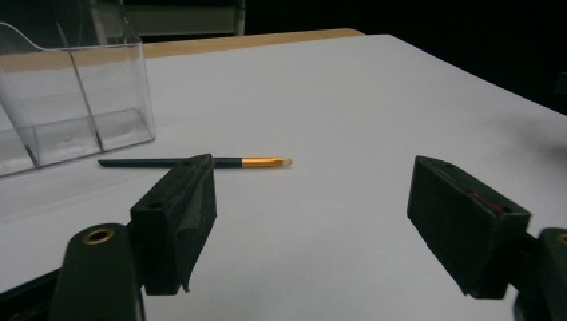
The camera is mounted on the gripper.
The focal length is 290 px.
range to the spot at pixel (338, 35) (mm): 638
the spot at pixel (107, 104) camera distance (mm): 209
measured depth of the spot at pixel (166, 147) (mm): 250
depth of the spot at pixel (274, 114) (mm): 319
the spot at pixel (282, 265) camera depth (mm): 184
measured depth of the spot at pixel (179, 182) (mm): 78
